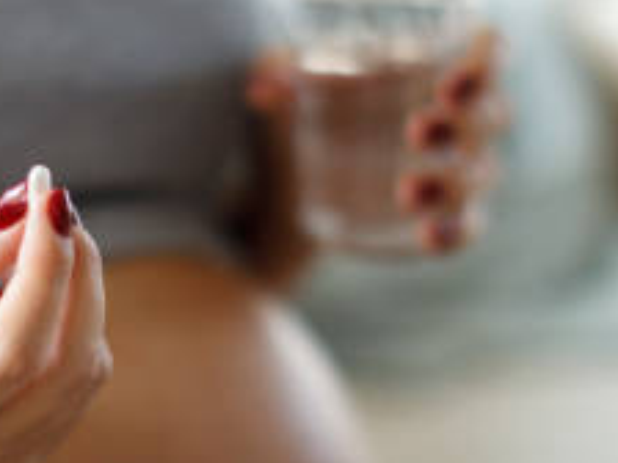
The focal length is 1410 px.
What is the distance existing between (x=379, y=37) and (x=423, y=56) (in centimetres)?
4

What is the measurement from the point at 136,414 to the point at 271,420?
0.09 m

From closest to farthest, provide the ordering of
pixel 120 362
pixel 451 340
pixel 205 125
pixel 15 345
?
pixel 15 345, pixel 120 362, pixel 205 125, pixel 451 340

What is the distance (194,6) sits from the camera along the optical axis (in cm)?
84

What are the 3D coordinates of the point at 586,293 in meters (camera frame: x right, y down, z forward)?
(0.32, 0.07, 1.65)

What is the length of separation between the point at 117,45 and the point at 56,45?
4 centimetres

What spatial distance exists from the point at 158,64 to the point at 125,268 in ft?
0.39

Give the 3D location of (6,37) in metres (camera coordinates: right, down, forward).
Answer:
(-0.16, -0.10, 0.72)

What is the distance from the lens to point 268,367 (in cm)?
78

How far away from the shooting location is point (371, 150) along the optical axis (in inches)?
32.2

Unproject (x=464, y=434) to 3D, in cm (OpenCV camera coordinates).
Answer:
(15, 20, 143)

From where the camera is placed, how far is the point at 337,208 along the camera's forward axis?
846 mm

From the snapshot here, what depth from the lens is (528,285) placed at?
164 centimetres

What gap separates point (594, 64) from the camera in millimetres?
1855

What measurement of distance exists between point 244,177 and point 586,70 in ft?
2.83

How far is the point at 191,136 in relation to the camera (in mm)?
832

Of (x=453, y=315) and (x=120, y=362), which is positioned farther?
(x=453, y=315)

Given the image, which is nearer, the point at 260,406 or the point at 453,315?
the point at 260,406

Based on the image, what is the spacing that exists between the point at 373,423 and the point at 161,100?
725mm

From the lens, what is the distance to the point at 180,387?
73 cm

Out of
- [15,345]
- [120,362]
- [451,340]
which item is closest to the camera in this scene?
[15,345]

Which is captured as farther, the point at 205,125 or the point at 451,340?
the point at 451,340

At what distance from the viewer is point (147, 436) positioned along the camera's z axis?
2.30 feet
